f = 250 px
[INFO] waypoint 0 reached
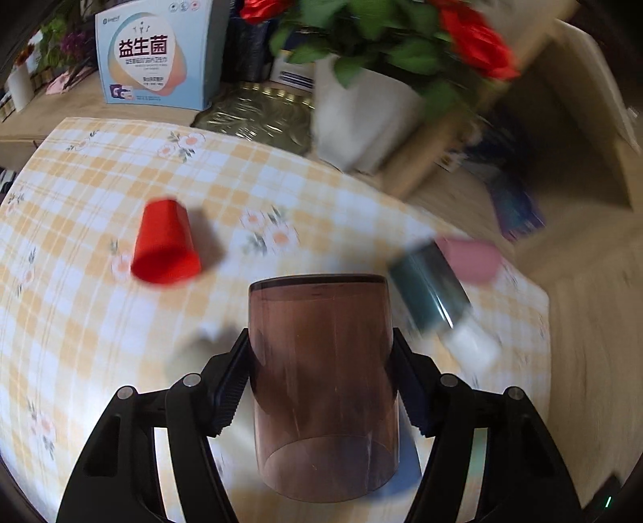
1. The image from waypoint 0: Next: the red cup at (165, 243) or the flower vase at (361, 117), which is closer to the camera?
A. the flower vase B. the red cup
B
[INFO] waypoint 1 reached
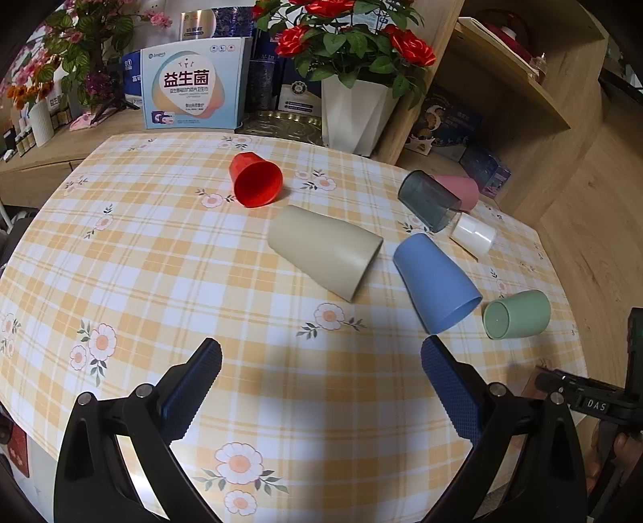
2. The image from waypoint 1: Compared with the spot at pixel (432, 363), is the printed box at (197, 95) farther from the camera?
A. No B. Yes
B
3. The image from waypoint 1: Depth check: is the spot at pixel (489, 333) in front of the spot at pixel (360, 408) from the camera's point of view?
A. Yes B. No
B
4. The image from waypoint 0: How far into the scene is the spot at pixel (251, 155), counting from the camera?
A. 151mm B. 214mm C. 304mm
C
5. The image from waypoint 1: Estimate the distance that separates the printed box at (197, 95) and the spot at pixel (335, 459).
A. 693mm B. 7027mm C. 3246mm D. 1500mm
A
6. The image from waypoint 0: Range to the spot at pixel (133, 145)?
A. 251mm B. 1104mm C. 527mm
A
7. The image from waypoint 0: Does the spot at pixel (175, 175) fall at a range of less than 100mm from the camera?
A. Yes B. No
B
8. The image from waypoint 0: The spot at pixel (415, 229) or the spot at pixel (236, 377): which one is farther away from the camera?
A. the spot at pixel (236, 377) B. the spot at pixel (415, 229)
B
